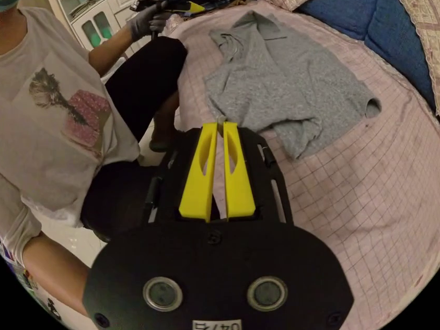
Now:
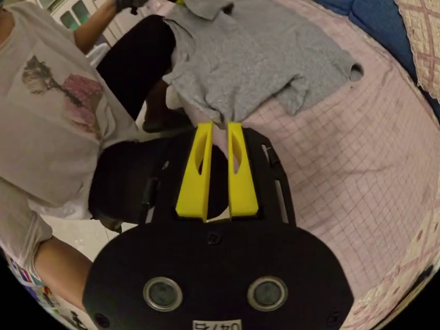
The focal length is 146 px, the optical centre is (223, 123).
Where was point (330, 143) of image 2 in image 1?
[335, 195]
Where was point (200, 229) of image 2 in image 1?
on the gripper
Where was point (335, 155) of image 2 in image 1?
[339, 211]
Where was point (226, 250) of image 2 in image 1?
on the gripper
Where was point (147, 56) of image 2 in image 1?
[154, 78]
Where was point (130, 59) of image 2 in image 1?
[137, 79]
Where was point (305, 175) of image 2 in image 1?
hidden
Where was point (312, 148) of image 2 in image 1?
[314, 201]
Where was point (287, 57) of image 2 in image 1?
[297, 90]
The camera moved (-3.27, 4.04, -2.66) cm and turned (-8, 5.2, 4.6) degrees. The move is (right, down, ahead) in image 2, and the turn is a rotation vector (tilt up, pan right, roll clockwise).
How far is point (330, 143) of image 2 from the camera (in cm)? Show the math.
Same point in image 1: (335, 195)
Lens distortion: too large to triangulate
Depth by eye: about 24.9 cm
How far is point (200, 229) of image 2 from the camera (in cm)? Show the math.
Same point in image 1: it moves with the camera, so can't triangulate
Depth by eye: about 4.7 cm
